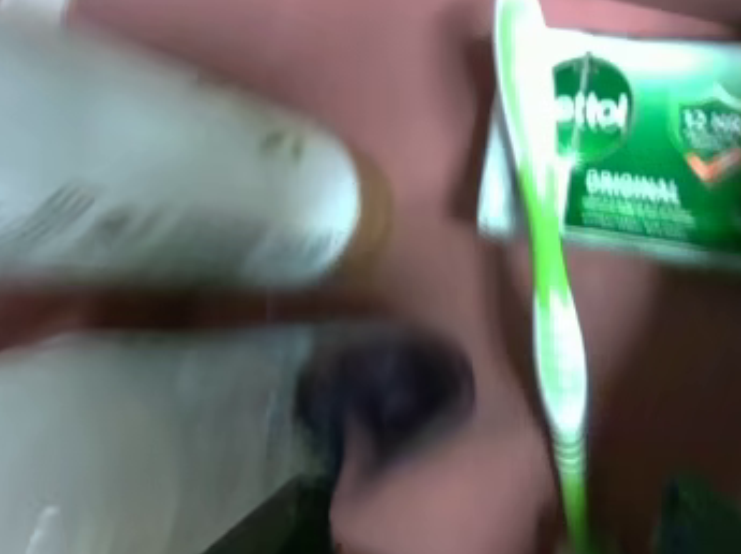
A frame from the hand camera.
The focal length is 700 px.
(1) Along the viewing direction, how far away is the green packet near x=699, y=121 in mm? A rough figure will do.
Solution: Approx. 171 millimeters.
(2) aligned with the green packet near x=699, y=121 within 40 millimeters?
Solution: No.
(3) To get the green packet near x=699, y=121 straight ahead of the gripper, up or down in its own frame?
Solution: Up.
